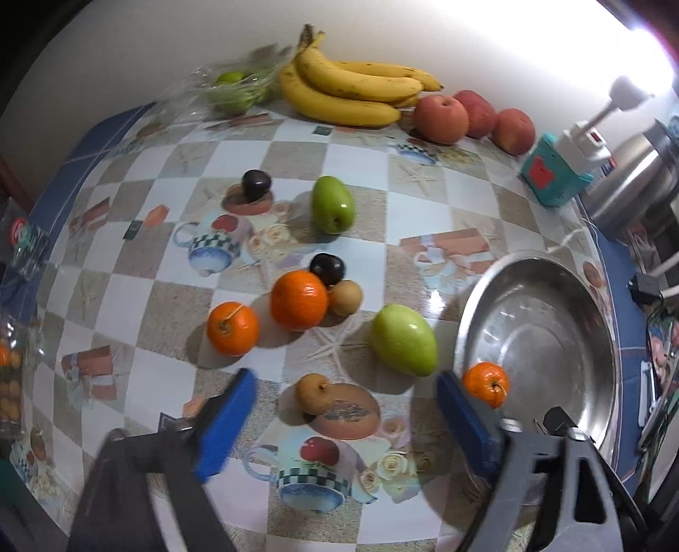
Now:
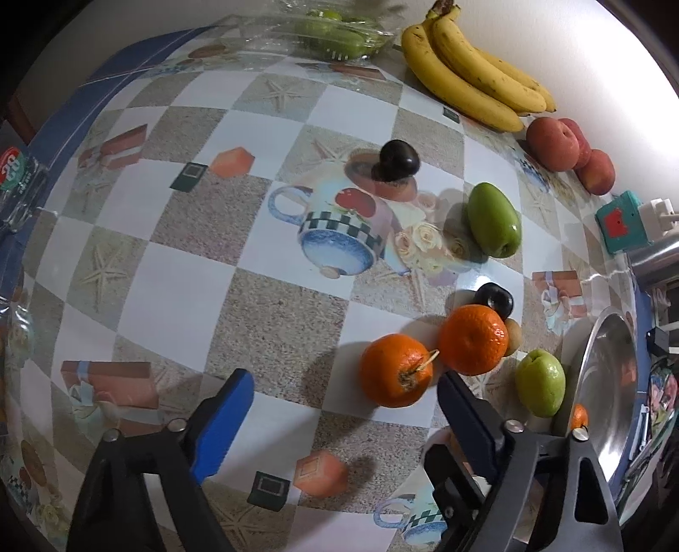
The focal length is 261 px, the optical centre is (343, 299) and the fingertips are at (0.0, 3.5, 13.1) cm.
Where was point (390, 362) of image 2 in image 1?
[215, 317]
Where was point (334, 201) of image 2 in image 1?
[211, 227]
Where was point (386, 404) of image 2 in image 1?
[227, 354]
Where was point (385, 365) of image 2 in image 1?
[212, 319]
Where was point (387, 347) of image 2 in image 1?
[216, 308]
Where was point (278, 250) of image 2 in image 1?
[176, 265]
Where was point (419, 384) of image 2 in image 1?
[235, 331]
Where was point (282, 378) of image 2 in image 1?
[175, 344]
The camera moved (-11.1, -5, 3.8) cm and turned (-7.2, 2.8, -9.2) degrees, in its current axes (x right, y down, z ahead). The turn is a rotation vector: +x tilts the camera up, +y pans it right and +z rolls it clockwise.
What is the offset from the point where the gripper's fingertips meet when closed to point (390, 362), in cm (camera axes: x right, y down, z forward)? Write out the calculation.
Same point in image 1: (215, 317)
Lens distortion: too large to triangulate
Depth ≈ 11.2 cm
Right of the camera = (x - centre x) × depth / focal length = (390 - 343) × 11.2 / 261 = 2.0 cm
Down from the camera = (y - centre y) × depth / focal length = (362 - 299) × 11.2 / 261 = 2.7 cm
From the fingertips = (right, down, depth) - fingertips = (2.0, 2.7, 11.2) - (0.0, 3.5, 13.1) = (2.0, -0.8, -1.9) cm
Would closing now pinch that exact spot? maybe
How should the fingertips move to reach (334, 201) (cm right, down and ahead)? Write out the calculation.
Same point in image 1: (211, 227)
Lens distortion: too large to triangulate
Depth ≈ 15.5 cm
Right of the camera ≈ -0.6 cm
Down from the camera ≈ -6.1 cm
From the fingertips = (right, down, depth) - fingertips = (-0.6, -6.1, 15.5) - (0.0, 3.5, 13.1) = (-0.6, -9.6, 2.4) cm
Would closing now pinch that exact spot? no
